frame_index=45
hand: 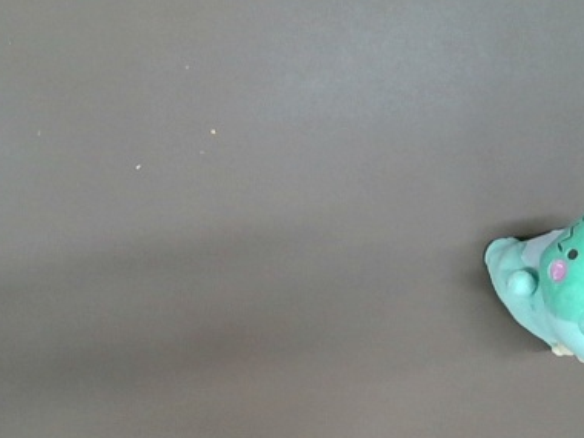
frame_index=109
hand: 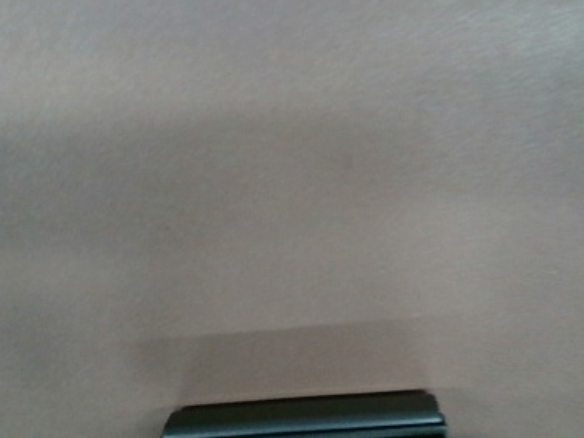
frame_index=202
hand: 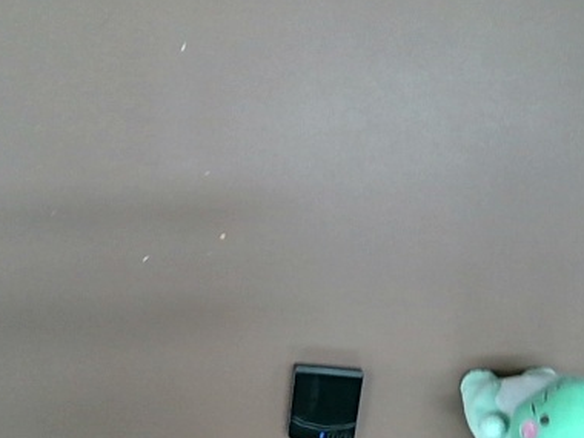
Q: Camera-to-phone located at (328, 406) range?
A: 607 mm
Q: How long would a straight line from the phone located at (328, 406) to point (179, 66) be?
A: 368 mm
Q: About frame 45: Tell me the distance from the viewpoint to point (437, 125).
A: 576 mm
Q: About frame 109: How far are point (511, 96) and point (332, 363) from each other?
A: 78 mm
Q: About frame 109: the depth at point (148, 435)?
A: 158 mm
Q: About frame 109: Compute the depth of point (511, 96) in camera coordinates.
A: 138 mm
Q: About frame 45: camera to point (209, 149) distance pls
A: 582 mm
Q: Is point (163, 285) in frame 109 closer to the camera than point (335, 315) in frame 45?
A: yes
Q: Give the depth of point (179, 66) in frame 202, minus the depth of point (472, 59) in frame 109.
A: 439 mm
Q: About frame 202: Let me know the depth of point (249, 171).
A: 588 mm
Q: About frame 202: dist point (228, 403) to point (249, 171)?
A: 242 mm
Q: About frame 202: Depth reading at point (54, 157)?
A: 583 mm
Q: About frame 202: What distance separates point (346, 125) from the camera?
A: 585 mm
